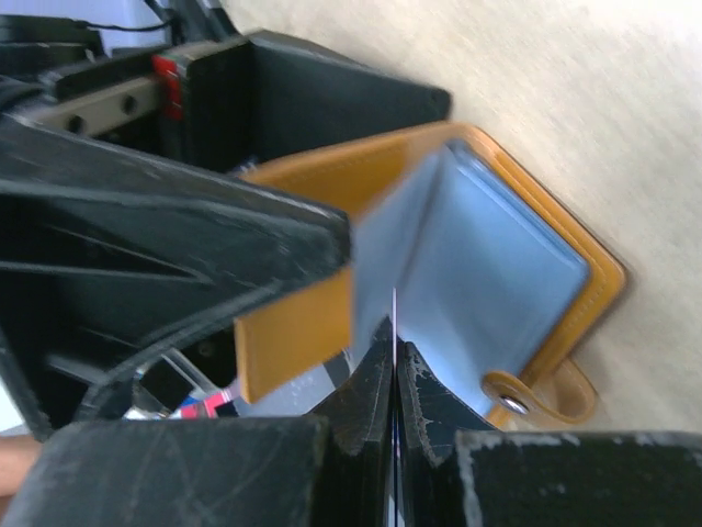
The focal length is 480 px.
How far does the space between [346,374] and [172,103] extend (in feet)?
0.63

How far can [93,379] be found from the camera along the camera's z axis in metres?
0.14

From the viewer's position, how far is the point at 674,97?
0.333ft

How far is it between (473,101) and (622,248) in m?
0.07

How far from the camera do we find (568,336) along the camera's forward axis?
0.457 feet

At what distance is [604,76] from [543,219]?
1.68 inches

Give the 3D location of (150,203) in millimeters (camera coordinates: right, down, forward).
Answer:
(-39, -12, 99)

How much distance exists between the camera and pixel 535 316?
14.3 centimetres

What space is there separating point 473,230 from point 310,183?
57 millimetres

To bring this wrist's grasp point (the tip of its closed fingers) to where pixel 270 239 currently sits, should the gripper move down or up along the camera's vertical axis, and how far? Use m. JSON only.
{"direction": "up", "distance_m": 0.033}

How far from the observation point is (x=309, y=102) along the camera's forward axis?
0.19 metres

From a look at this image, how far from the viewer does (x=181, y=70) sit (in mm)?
161

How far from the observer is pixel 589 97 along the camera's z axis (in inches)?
4.73

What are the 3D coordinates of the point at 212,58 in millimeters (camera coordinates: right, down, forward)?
(-47, -70, 170)

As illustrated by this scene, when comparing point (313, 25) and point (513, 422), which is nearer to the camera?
point (513, 422)

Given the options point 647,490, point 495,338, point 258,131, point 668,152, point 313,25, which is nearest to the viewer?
point 647,490

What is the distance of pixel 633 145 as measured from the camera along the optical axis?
4.45 inches

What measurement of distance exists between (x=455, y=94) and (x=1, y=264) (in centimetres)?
13.7

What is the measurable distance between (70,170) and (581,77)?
0.12 m

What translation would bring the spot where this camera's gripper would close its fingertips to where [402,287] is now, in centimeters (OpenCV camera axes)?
(0.5, -1.9, 3.3)

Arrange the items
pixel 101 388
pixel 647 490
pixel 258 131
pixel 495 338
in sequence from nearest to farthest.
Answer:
1. pixel 647 490
2. pixel 101 388
3. pixel 495 338
4. pixel 258 131

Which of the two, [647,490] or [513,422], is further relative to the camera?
[513,422]

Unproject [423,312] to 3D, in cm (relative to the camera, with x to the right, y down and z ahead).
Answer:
(2.8, 1.9, 18.2)

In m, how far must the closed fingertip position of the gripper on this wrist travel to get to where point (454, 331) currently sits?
0.04

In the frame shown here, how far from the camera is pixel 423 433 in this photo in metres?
0.07

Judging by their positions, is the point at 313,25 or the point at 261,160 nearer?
the point at 261,160

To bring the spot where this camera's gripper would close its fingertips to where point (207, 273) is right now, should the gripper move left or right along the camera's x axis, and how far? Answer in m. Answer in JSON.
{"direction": "left", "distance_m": 0.046}
